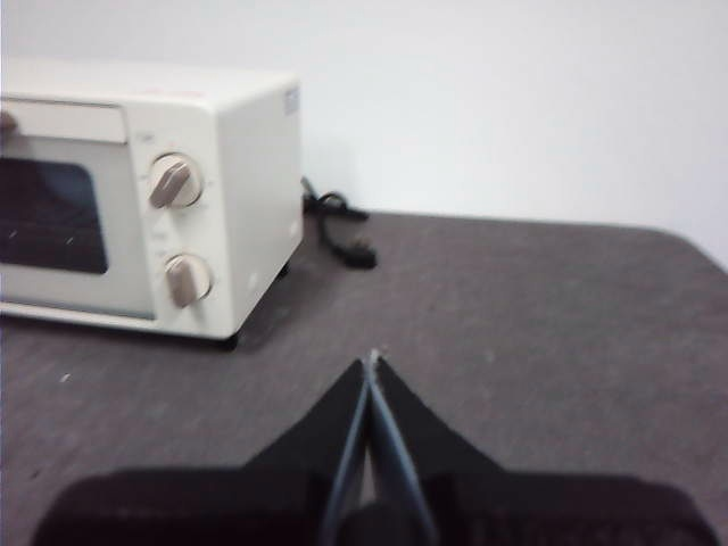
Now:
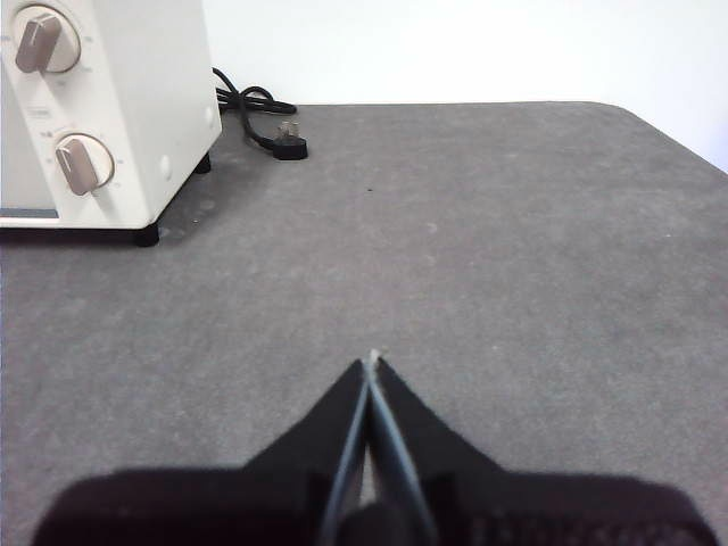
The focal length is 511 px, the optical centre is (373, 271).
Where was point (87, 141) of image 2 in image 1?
[194, 262]
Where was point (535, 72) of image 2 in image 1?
[598, 198]
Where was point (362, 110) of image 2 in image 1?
[428, 221]
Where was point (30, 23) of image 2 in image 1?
[166, 172]
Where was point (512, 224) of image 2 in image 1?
[569, 361]
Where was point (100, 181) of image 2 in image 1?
[198, 296]
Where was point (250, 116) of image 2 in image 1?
[327, 221]
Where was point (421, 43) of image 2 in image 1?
[489, 166]
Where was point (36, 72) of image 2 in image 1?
[164, 206]
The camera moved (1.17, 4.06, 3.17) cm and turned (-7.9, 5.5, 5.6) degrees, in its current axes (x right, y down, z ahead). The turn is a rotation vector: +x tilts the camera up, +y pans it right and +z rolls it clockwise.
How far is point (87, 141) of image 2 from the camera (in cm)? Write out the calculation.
In image 1: (194, 262)
Lens distortion: small
Without the rotation = (194, 262) rotated by (7.9, -5.5, -5.6) degrees = (131, 210)
Shift in y = 210 − 141 = 69 px
Pixels from centre = 210 − 271 = -61 px
Depth = (focal length × move down − pixels from centre × move ahead) / shift = (511 × 4.06 − (-61) × 3.17) / 69 = (2074.66 − (-193.37)) / 69 = 2268.03 / 69 = 32.9 cm
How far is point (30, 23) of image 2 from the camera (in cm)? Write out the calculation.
In image 1: (166, 172)
Lens distortion: small
Without the rotation = (166, 172) rotated by (7.9, -5.5, -5.6) degrees = (84, 115)
Shift in y = 115 − 23 = 92 px
Pixels from centre = 115 − 271 = -156 px
Depth = (focal length × move down − pixels from centre × move ahead) / shift = (511 × 4.06 − (-156) × 3.17) / 92 = (2074.66 − (-494.52)) / 92 = 2569.18 / 92 = 27.9 cm
